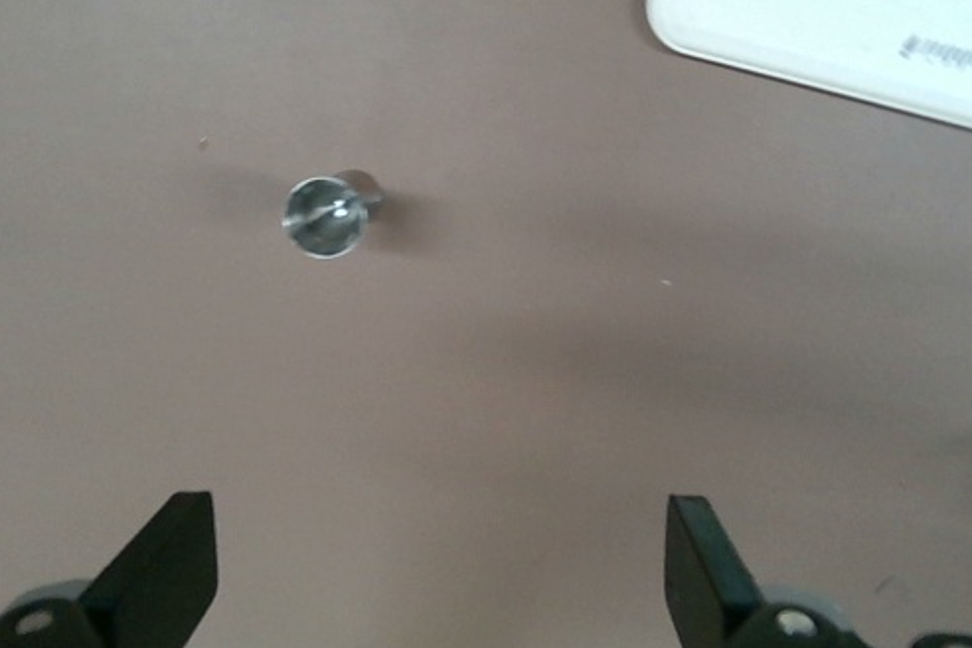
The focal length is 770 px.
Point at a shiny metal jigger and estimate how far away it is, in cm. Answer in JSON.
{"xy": [326, 218], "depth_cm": 45.9}
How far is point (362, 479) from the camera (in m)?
0.60
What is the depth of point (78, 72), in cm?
54.4
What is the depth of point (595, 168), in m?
0.56
